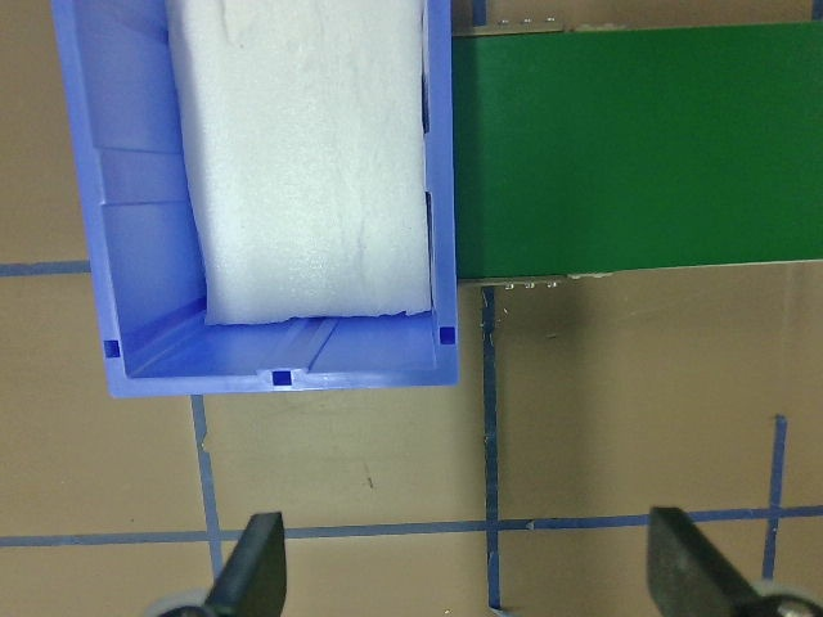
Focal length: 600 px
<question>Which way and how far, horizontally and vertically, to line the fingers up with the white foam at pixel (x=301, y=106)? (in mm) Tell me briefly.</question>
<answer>Correction is 92 millimetres left and 169 millimetres up.</answer>
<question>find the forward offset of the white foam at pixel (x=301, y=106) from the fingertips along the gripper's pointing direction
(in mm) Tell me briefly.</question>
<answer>Close to 269 millimetres.</answer>
